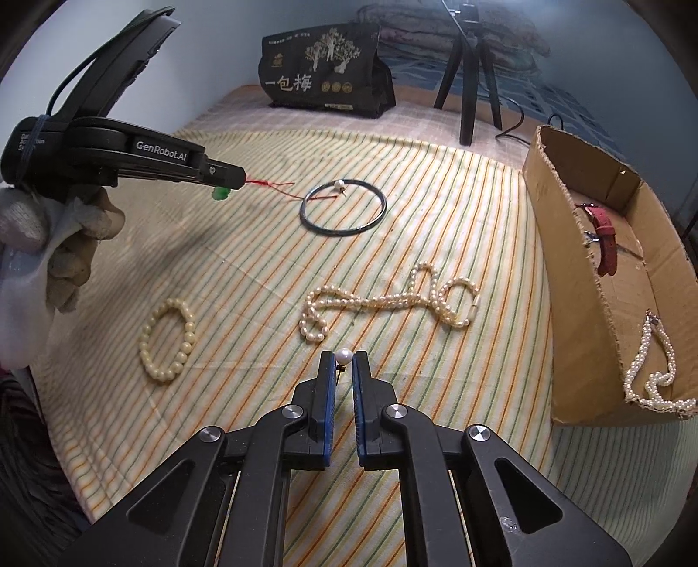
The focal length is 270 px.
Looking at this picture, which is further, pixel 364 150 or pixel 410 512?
pixel 364 150

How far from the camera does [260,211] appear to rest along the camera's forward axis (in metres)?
0.22

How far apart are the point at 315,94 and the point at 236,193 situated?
0.23m

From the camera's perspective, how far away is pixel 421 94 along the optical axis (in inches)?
14.95

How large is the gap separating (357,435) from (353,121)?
0.36 metres

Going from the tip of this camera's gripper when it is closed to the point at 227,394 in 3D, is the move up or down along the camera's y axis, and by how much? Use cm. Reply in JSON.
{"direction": "down", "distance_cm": 2.4}

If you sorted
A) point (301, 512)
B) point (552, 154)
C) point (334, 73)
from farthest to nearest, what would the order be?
point (334, 73), point (552, 154), point (301, 512)

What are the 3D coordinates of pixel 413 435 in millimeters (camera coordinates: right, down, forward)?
(20, 42, 67)

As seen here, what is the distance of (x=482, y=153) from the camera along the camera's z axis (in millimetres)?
252

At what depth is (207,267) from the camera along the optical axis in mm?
193

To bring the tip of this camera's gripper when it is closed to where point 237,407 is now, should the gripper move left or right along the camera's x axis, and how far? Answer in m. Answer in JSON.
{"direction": "left", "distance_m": 0.061}

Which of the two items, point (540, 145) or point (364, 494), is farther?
point (540, 145)

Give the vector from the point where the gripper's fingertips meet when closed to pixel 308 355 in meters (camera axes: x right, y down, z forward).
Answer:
(-0.021, 0.000, 0.018)

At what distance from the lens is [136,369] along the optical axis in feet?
0.50

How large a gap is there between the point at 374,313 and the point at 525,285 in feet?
0.35

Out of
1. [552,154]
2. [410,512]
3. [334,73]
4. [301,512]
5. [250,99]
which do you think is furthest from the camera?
[250,99]

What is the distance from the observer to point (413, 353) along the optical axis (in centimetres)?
14.1

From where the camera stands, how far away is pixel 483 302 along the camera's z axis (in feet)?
0.50

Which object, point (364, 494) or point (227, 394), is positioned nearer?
point (364, 494)

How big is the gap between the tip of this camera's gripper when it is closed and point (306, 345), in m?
0.03

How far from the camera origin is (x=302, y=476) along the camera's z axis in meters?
0.11

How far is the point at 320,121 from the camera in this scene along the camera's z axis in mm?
322

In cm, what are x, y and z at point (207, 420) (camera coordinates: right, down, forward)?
(-8.0, 7.7, 13.0)

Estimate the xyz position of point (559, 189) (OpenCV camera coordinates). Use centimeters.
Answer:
(14.0, -6.5, 12.4)

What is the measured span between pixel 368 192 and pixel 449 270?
0.326ft

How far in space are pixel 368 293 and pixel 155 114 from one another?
0.57 meters

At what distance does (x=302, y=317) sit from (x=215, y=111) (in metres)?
0.56
